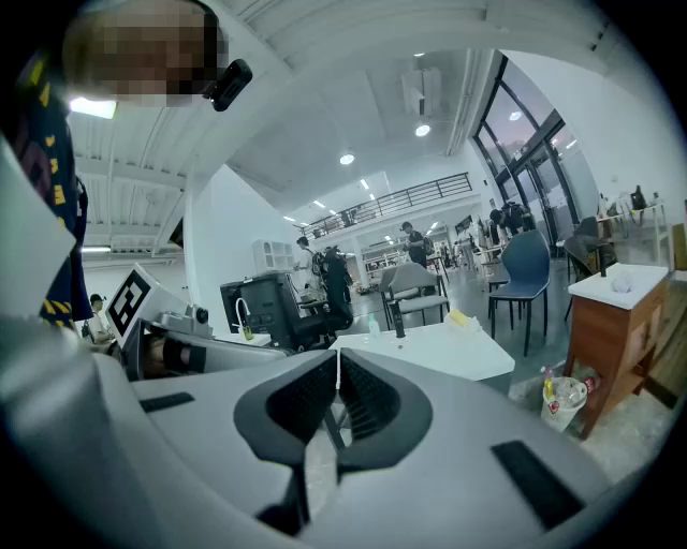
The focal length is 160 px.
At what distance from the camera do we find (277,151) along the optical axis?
174.23 inches

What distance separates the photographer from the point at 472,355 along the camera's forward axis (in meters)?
0.407

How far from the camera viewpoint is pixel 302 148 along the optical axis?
14.991 feet

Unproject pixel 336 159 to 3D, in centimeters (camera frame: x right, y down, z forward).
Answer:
(-21.2, -417.4, 530.7)

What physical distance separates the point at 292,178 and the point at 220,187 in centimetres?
408.8

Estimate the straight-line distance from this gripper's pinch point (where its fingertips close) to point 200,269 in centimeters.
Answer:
185.3

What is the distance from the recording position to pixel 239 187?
9.425 feet

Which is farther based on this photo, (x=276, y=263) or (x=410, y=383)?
(x=276, y=263)

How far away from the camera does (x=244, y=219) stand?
286.7cm

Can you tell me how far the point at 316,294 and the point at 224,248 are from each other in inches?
69.33

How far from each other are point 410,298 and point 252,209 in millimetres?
3484

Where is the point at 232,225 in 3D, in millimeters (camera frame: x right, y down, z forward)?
(-1996, -834, 2561)

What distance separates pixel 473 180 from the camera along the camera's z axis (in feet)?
14.420

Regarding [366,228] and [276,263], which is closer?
[276,263]

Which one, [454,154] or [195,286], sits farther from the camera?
[454,154]

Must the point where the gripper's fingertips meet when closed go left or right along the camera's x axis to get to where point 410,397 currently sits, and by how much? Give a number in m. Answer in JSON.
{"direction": "right", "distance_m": 0.037}

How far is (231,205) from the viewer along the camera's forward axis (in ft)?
8.527

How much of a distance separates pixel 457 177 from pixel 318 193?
5.759 metres

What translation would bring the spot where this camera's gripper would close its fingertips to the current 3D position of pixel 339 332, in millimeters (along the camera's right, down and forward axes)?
(-30, 861, 2207)

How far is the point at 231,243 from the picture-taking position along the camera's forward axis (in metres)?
2.481

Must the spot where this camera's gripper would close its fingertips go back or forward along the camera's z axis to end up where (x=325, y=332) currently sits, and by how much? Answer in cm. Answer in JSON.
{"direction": "forward", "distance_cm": 129.6}

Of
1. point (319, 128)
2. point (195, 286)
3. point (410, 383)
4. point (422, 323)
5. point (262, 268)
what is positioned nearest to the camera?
point (410, 383)

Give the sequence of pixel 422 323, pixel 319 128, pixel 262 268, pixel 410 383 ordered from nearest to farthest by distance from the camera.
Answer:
pixel 410 383 → pixel 422 323 → pixel 262 268 → pixel 319 128

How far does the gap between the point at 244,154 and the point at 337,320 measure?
591.2 centimetres

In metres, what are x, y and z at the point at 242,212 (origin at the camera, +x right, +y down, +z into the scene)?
(-2.009, -1.179, 2.846)

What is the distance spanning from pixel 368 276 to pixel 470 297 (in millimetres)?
3926

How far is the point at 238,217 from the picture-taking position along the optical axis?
2745mm
